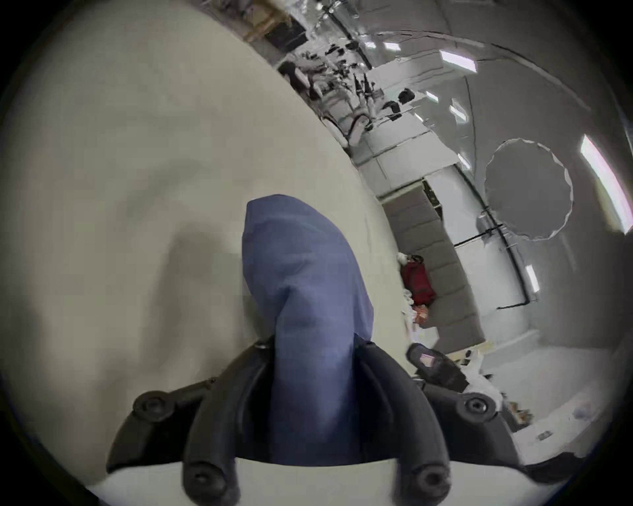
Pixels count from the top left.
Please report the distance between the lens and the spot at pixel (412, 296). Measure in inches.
33.7 inches
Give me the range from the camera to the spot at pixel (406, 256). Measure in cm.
101.3 centimetres
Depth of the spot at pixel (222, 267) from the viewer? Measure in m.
0.137 metres
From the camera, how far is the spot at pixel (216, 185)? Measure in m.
0.159 metres
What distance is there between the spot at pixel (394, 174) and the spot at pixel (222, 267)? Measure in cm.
322.0 centimetres
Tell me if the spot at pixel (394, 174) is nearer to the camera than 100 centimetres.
no
